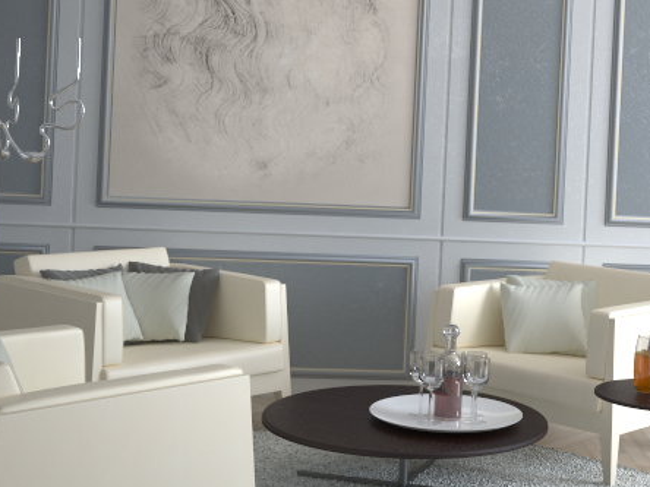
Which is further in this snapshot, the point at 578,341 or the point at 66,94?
the point at 66,94

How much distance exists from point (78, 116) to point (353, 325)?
54.5 inches

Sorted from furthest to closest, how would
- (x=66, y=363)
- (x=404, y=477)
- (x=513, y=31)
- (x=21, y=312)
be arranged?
(x=513, y=31) > (x=21, y=312) > (x=404, y=477) > (x=66, y=363)

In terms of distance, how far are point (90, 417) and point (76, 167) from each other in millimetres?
2581

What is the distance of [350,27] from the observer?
522 cm

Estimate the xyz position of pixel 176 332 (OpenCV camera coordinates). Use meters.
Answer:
(-0.51, 0.31, 4.69)

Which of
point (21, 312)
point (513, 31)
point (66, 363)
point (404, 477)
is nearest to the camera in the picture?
point (66, 363)

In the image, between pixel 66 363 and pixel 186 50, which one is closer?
pixel 66 363

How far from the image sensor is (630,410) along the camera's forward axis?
4.23 meters

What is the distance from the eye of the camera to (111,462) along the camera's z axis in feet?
9.56

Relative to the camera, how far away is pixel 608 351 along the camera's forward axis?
4.17 meters

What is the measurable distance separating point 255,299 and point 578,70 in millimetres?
1646

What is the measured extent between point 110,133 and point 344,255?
1.05m

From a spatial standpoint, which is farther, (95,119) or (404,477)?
(95,119)

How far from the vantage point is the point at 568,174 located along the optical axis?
5262 millimetres

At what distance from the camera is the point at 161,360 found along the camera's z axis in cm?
436

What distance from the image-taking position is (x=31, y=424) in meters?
2.77

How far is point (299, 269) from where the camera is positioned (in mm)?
5330

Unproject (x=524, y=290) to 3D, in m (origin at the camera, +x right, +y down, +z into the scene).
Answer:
(0.73, 0.17, 4.75)

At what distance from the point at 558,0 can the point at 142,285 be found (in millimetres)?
2002

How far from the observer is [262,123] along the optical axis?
5.27 meters

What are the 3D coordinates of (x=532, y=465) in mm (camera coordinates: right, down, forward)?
(693, 741, 4372)

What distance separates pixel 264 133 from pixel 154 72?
0.50 metres
